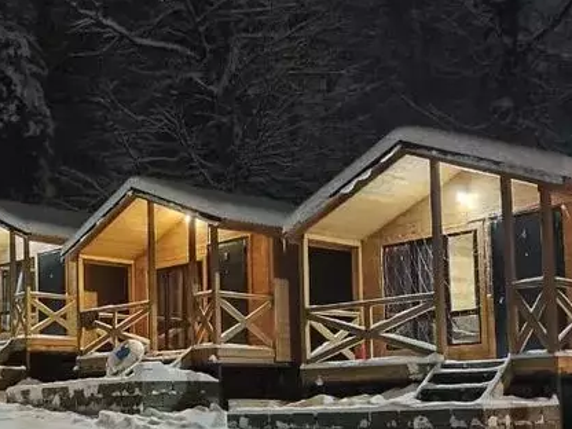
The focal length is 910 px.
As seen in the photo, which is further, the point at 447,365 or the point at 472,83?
the point at 472,83

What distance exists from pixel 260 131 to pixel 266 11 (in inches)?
120

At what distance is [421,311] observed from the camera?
42.6 feet

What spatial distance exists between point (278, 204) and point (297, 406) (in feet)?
24.4

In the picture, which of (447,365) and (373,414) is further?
(447,365)

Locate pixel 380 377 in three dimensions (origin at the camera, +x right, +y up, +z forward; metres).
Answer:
(1.28, -2.25, 12.58)

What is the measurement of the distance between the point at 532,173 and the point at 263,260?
6176mm

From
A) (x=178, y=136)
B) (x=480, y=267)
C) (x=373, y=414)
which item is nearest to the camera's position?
(x=373, y=414)

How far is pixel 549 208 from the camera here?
11741 millimetres

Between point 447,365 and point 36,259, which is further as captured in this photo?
point 36,259

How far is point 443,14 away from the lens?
24.9 meters

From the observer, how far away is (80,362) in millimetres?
17039

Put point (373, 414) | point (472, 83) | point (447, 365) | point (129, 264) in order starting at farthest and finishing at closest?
point (472, 83), point (129, 264), point (447, 365), point (373, 414)

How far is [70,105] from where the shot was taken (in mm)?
32754

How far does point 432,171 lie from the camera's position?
1271 cm

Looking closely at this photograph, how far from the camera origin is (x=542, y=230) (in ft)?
40.0

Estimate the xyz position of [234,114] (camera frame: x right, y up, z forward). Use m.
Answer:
(-1.42, 2.61, 24.50)

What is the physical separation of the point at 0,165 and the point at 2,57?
346 cm

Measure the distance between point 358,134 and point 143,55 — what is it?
706 cm

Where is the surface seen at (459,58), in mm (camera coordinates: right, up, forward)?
(4934, 4446, 27895)

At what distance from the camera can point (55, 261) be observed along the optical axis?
21.1m

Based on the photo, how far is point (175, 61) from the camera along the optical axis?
2564 cm

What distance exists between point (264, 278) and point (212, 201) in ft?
6.01
